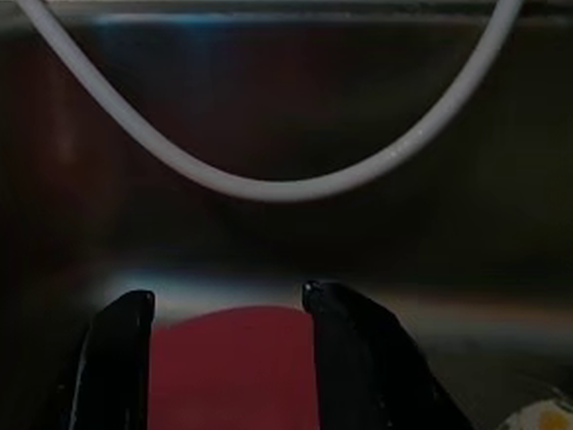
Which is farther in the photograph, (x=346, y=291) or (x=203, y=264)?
(x=203, y=264)

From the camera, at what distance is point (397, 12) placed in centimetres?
38.7

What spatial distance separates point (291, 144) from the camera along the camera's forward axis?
42.2 centimetres

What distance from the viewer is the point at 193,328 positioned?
0.393 m

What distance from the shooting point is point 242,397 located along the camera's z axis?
353mm

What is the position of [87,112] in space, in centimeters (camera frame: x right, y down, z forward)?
(-10.2, -5.3, 39.3)

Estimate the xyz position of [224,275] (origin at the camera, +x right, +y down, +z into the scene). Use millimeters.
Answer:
(-37, 35, 461)

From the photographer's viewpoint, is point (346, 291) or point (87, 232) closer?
point (346, 291)

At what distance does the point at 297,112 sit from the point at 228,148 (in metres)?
0.042

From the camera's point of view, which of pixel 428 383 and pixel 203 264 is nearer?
pixel 428 383

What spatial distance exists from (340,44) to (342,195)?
3.25 inches

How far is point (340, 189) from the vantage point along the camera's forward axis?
0.390 meters

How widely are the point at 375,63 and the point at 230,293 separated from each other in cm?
15.5

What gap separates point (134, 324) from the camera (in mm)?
92

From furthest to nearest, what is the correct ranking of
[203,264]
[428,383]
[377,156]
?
[203,264], [377,156], [428,383]

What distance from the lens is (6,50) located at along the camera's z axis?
0.374m

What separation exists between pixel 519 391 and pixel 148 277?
8.24 inches

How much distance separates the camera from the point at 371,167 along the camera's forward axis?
15.34 inches

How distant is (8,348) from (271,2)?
0.233 meters

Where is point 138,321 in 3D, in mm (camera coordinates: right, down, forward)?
(-18, 12, 93)

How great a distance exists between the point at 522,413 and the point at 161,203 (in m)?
0.210

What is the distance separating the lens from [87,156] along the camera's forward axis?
0.409 m

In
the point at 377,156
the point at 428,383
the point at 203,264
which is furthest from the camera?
the point at 203,264
